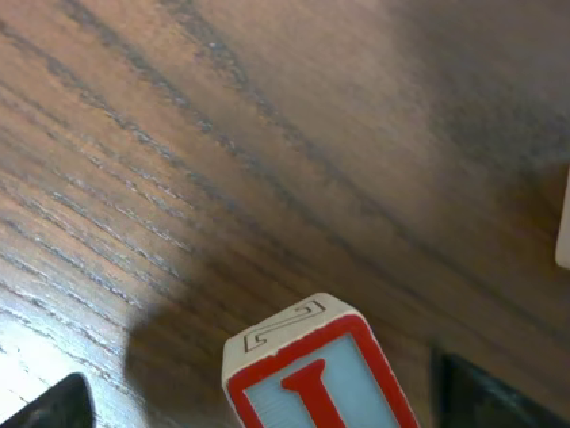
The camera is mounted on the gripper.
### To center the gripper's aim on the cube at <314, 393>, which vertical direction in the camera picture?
up

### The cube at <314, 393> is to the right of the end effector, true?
Yep.

